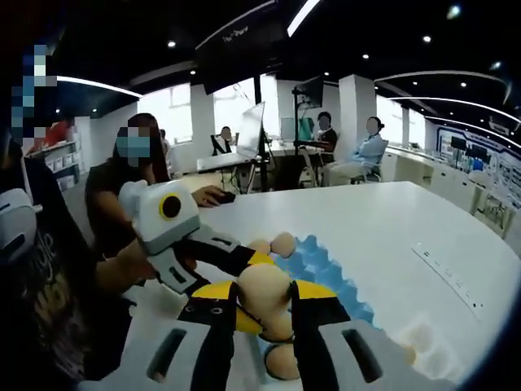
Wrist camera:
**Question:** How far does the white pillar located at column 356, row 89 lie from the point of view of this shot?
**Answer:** 2.961 meters or so.

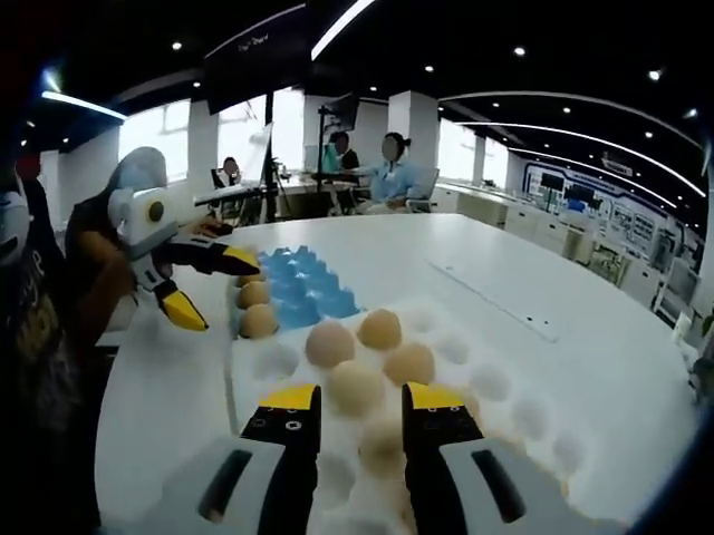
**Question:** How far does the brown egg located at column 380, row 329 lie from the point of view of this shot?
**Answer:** 0.210 meters or so.

